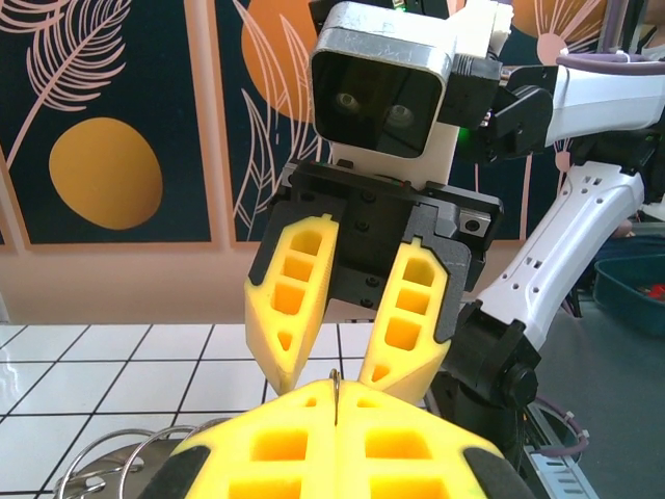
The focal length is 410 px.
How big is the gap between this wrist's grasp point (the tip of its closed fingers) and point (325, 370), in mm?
481

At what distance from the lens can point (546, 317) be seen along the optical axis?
377 millimetres

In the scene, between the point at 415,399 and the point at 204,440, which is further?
the point at 415,399

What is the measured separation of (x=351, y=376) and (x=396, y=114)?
462 millimetres

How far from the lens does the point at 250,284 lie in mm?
145

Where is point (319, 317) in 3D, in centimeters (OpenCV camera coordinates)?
(-0.4, 2.6, 16.1)

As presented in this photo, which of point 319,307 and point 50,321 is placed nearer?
point 319,307

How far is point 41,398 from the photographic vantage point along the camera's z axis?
1.652 ft

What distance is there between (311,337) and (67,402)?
493 mm

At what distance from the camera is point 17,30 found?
22.56 inches

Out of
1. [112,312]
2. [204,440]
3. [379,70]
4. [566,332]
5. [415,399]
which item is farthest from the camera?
[112,312]

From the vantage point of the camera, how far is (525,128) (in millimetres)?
254

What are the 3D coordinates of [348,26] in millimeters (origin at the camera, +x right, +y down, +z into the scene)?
(5, -67, 122)

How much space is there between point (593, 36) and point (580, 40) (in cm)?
2.0

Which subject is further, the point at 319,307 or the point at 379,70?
the point at 319,307

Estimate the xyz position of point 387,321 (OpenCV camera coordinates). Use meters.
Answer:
(0.019, 0.023, 0.137)

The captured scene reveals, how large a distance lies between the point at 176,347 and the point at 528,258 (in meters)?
0.488

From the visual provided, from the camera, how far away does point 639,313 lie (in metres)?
0.627

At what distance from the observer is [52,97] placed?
60.7cm

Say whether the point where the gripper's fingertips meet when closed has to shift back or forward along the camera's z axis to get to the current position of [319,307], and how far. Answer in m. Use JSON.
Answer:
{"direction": "forward", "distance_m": 0.060}

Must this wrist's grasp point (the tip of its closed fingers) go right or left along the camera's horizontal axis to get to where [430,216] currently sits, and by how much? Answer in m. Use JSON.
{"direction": "right", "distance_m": 0.038}

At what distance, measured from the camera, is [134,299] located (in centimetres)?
73.1

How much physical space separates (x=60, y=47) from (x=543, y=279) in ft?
2.279

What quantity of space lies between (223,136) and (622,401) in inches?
25.77

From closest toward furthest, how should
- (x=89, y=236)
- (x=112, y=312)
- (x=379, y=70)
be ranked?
(x=379, y=70) → (x=89, y=236) → (x=112, y=312)

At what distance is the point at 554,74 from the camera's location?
278 mm

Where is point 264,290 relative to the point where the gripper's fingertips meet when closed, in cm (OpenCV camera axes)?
(-2.4, -2.1, 4.9)
